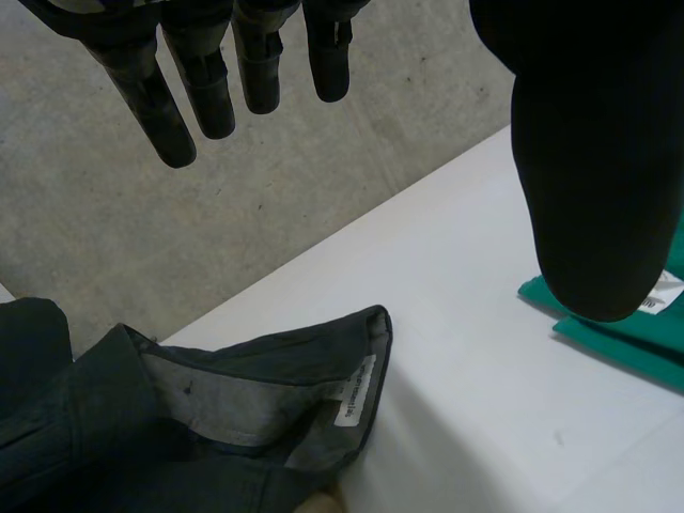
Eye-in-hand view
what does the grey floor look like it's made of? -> it looks like it's made of concrete.
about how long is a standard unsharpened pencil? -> about 19 cm
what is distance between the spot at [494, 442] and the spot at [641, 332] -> It's about 103 mm.
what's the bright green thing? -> folded fabric, maybe clothing
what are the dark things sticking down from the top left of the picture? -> black robot fingers
